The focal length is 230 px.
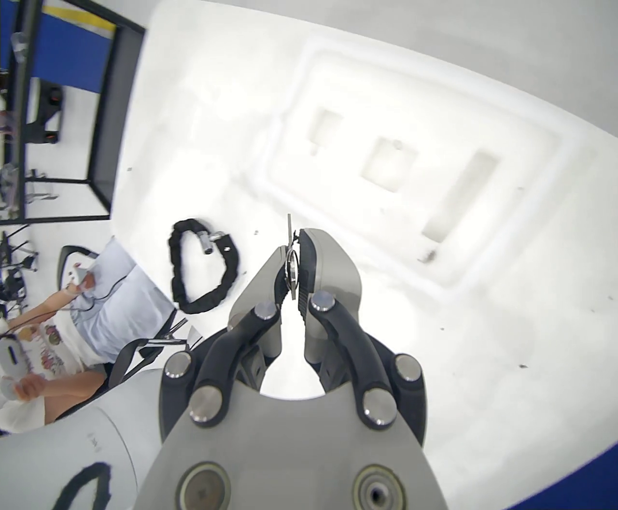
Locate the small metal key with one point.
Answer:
(290, 229)

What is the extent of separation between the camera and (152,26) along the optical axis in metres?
0.451

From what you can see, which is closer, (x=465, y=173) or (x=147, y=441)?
(x=465, y=173)

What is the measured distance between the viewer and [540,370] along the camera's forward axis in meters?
0.235

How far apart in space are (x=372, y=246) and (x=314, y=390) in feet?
0.922

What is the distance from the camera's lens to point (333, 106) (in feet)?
0.925

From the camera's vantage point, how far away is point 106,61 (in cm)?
96.3

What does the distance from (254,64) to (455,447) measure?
637 millimetres

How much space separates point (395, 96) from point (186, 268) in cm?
49.4

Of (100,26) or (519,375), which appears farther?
(100,26)

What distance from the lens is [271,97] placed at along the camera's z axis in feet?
1.136

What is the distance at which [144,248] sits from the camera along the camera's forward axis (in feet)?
1.881

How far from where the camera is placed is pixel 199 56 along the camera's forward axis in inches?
15.79

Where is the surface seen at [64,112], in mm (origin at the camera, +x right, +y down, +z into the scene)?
(-2457, -1343, 2159)

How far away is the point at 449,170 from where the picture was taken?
0.235 metres

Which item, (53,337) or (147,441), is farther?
(53,337)

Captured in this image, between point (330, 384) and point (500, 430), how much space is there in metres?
0.357

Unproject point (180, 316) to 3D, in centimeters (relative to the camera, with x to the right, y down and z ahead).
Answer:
(-52.6, 31.9, 97.3)
